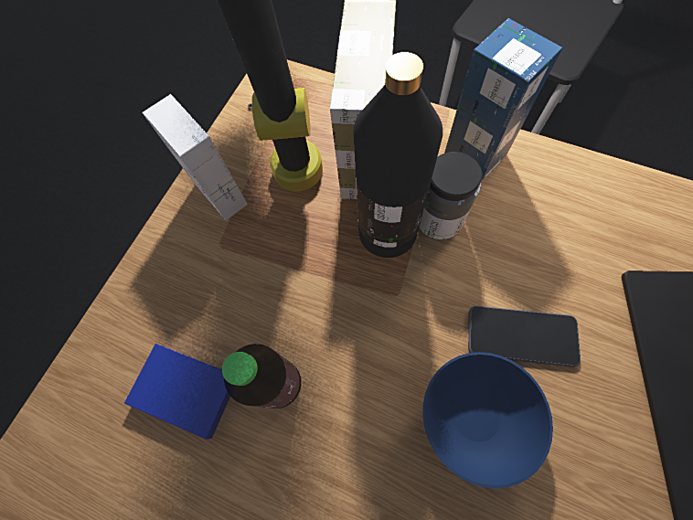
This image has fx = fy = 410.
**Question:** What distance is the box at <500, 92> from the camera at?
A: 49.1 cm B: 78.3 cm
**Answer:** A

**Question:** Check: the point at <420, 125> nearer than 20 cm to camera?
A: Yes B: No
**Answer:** B

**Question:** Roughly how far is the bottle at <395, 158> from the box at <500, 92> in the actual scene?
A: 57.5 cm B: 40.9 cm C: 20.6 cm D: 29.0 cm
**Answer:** C

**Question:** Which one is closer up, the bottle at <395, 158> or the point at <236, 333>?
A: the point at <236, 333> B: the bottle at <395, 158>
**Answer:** B

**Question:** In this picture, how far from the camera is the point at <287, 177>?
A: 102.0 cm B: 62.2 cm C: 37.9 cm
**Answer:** B

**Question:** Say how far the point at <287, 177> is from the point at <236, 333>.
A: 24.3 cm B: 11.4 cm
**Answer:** A

